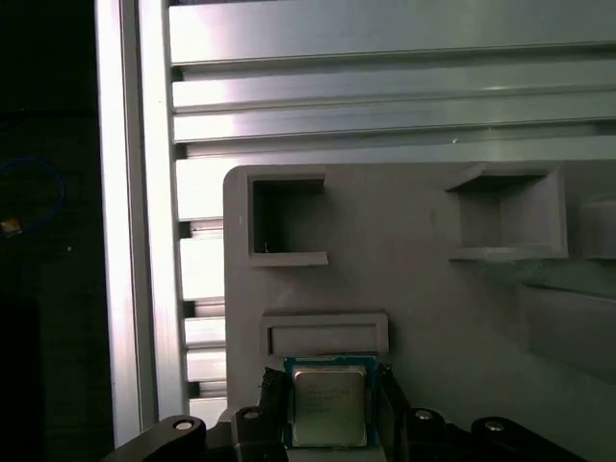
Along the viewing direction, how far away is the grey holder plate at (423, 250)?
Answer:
Approx. 7.3 inches
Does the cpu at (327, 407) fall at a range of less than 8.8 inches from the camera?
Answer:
Yes
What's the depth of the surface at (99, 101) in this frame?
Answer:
Approx. 7.6 inches
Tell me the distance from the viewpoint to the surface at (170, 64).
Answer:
Approx. 7.7 inches
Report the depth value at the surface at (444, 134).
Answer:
Approx. 7.7 inches
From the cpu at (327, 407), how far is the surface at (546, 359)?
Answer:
Approx. 4.5 inches
